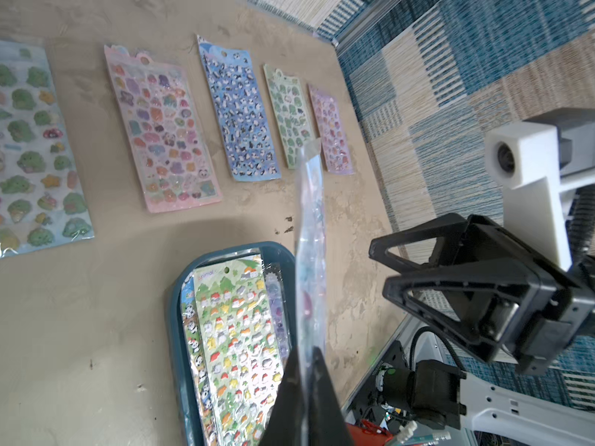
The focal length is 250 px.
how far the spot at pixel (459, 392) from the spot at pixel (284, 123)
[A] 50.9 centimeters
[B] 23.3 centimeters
[A]
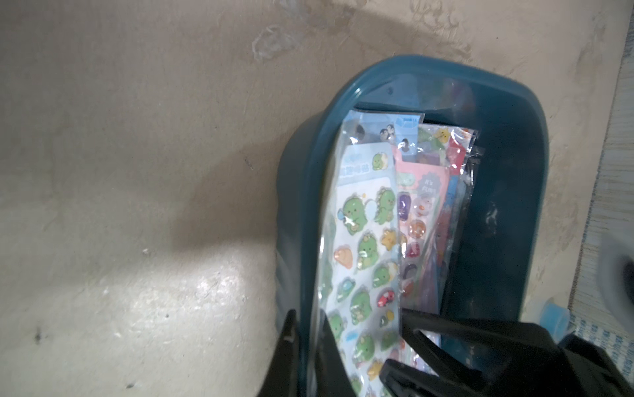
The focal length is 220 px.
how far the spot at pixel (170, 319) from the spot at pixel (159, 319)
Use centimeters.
0.5 centimeters
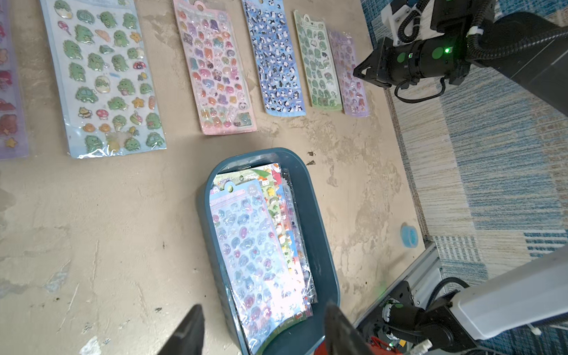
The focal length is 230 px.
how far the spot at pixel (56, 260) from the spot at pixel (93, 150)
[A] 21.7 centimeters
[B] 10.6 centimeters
[B]
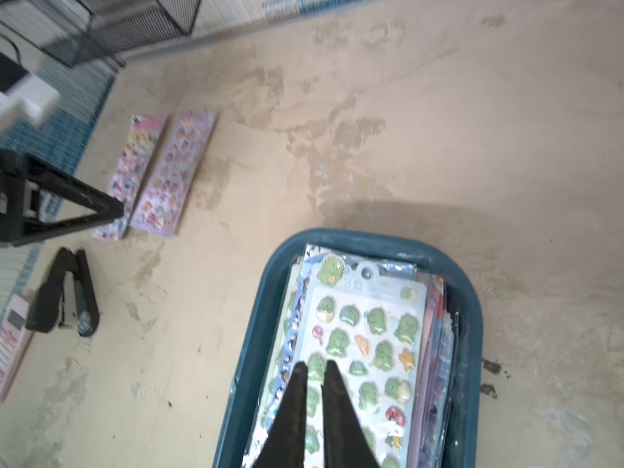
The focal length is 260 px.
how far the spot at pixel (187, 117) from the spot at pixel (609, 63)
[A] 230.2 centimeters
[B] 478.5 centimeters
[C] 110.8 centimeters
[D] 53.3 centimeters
[D]
